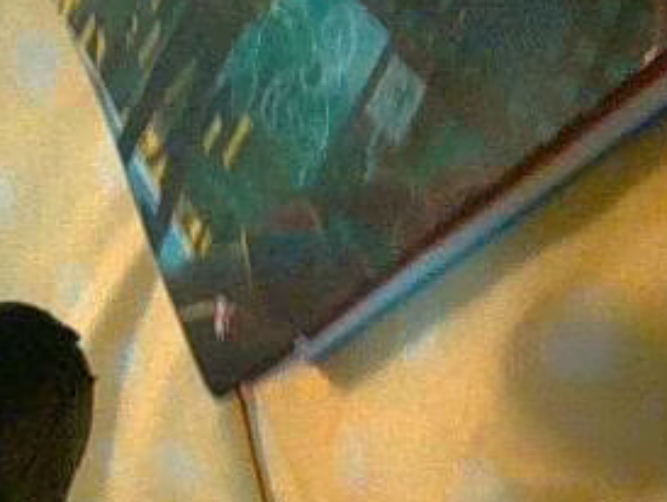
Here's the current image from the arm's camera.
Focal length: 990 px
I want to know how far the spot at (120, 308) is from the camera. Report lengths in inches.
7.6 in
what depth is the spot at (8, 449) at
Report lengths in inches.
3.2 in
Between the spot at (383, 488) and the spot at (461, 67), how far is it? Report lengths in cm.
7.0 cm
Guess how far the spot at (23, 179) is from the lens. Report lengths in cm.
20.0 cm
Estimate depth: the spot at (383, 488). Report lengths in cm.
14.9 cm
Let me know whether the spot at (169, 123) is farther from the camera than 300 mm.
nope
